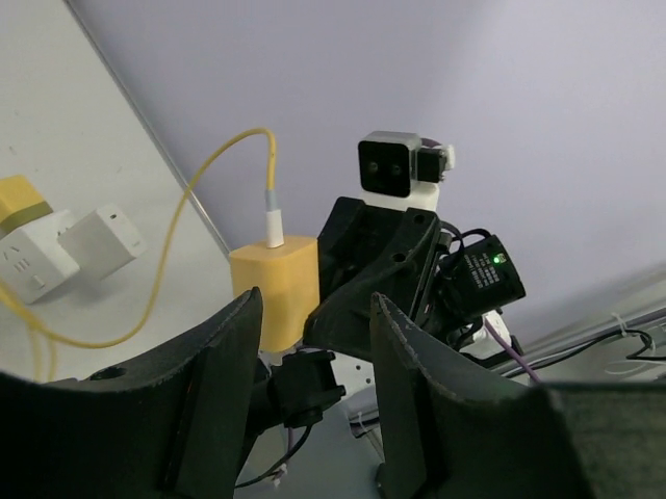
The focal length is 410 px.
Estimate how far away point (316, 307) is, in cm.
19.6
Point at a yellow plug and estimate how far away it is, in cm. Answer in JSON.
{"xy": [285, 270], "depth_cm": 17.0}
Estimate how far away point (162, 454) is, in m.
0.07
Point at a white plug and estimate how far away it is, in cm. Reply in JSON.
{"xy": [102, 241], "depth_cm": 36.6}
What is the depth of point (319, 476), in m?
0.67
